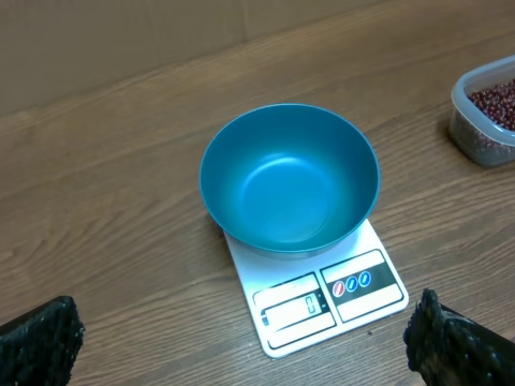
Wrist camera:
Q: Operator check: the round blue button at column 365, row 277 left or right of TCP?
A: Right, I think.
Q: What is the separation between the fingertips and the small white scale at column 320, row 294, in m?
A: About 0.271 m straight-line.
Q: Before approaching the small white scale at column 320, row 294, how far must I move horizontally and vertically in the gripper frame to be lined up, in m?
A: You'd move 0.069 m to the right and 0.171 m down.
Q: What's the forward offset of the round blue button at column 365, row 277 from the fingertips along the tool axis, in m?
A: 0.209 m more.
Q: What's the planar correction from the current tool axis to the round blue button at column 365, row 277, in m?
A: To center the round blue button at column 365, row 277 on the tool axis, the gripper moves 0.116 m to the right and 0.159 m down.
